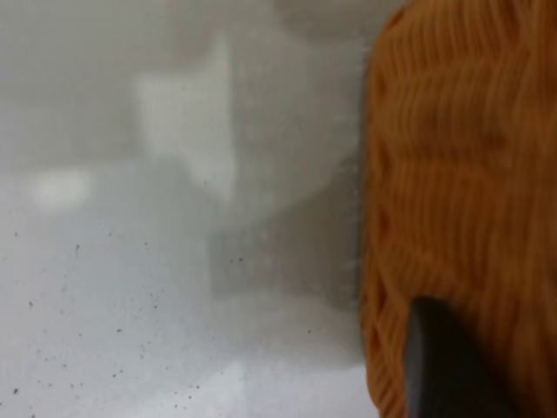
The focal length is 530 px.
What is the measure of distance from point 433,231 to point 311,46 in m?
0.07

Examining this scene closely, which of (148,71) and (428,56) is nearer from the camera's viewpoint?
(428,56)

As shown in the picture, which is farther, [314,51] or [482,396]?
[314,51]

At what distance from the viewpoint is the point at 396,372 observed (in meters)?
0.15

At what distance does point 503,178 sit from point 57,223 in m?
0.11

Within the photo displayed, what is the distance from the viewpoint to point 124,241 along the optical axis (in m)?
0.15

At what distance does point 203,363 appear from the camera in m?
0.17

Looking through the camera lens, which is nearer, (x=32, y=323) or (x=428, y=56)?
(x=428, y=56)

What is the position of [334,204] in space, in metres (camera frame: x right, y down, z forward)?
(0.017, -0.004, 0.182)

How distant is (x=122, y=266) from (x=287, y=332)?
62mm

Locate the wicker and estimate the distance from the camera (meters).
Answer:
(470, 174), 0.111 meters

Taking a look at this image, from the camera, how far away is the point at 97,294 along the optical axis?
152 mm

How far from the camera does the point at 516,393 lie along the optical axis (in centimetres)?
9.7

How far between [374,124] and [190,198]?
5.9 centimetres

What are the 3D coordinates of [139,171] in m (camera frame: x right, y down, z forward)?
(-0.041, -0.012, 0.150)

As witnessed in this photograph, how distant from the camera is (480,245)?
0.11 m

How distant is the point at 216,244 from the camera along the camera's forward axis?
165 mm

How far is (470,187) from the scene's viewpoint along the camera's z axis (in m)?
0.11
